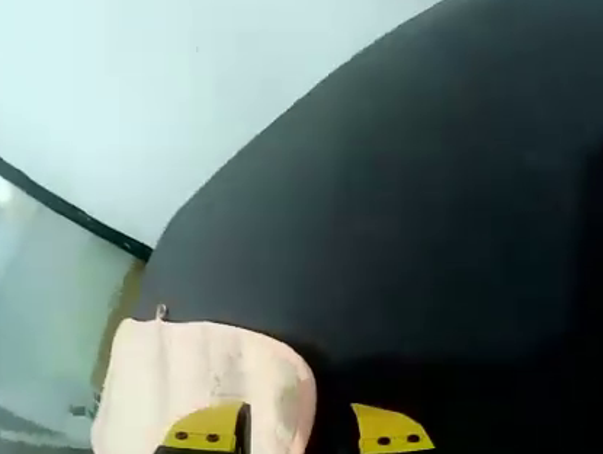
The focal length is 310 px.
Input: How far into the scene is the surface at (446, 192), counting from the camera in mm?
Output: 126
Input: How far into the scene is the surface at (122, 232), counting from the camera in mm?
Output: 977
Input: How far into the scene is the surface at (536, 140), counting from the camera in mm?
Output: 98
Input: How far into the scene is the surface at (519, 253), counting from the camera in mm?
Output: 85
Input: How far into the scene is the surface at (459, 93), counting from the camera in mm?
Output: 151
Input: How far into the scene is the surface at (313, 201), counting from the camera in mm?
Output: 216
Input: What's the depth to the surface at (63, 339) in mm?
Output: 760
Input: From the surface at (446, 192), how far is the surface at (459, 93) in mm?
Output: 73
